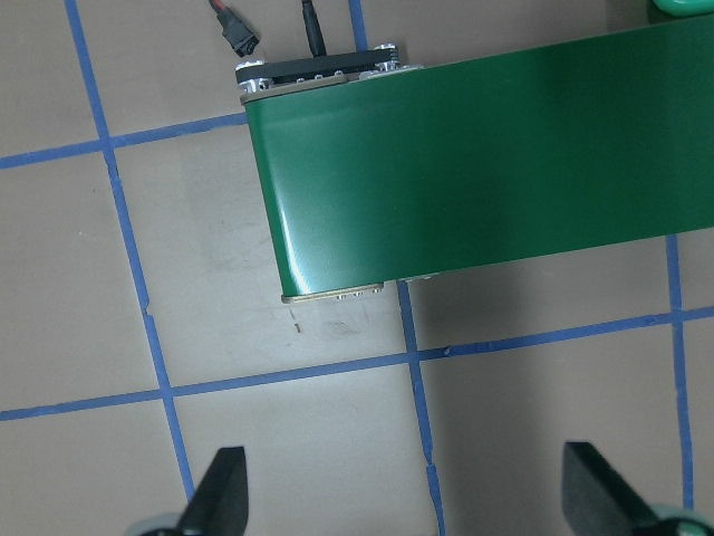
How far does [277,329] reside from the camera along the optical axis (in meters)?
0.484

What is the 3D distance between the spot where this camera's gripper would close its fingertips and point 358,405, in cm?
34.2

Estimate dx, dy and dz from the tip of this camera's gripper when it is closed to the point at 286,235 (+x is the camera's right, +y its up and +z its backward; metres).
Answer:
(-0.069, 0.084, -0.235)

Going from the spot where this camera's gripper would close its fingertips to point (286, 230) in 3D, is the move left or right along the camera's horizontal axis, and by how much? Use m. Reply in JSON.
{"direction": "left", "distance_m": 0.069}

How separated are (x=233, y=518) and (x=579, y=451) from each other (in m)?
0.091

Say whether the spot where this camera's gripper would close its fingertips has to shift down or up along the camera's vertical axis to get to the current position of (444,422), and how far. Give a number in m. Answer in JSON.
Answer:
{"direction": "down", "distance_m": 0.088}

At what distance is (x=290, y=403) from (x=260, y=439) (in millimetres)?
48

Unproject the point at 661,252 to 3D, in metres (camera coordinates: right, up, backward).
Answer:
(0.266, 0.015, -0.457)

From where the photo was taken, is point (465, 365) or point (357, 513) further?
point (357, 513)

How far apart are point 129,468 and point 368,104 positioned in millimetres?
420

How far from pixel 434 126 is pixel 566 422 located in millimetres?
306

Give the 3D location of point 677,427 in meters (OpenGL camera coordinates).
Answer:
(0.299, -0.148, -0.485)

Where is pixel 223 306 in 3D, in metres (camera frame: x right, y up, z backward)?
(-0.127, -0.034, -0.483)

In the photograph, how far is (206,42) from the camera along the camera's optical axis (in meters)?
0.442

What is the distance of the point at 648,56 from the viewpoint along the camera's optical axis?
367 millimetres

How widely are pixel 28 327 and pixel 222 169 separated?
0.805 feet

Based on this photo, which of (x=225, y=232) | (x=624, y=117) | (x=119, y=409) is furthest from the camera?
(x=119, y=409)

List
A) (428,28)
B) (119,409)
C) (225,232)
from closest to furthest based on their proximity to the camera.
(428,28) < (225,232) < (119,409)

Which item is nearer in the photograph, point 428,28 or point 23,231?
point 428,28

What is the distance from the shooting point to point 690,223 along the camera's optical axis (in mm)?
383

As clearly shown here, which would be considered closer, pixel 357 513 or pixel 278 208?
pixel 278 208

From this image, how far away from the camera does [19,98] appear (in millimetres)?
456

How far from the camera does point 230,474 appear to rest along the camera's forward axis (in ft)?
0.425

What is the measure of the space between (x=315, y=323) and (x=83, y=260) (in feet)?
0.732

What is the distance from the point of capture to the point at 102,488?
1.710 ft

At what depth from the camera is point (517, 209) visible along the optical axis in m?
0.385

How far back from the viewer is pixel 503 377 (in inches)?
19.04
